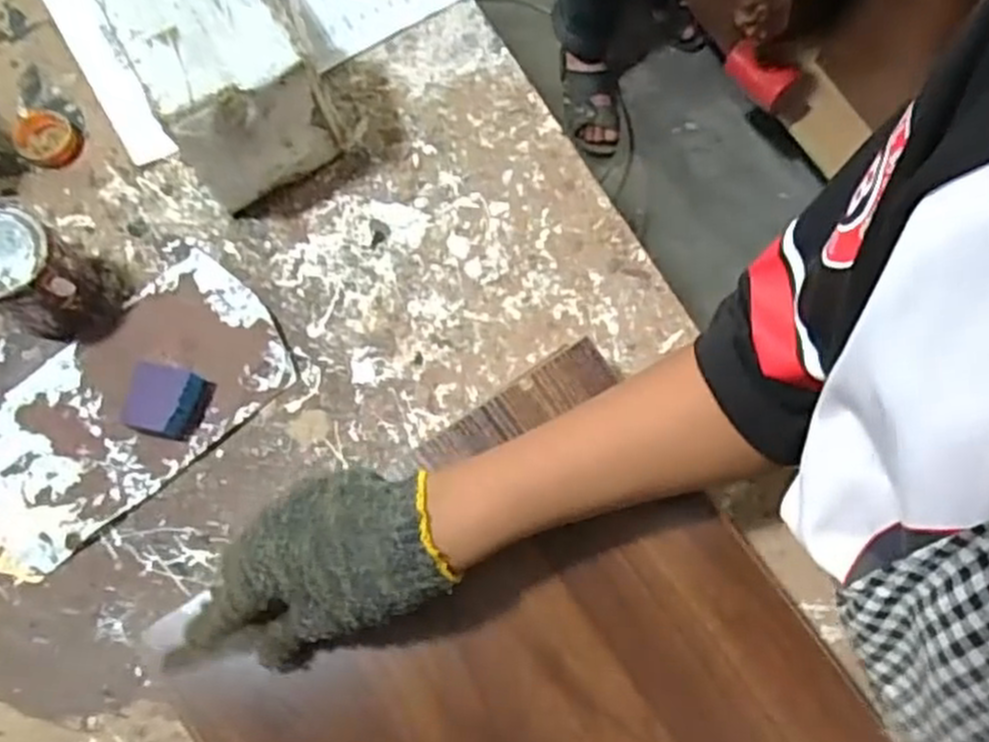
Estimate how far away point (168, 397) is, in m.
0.506
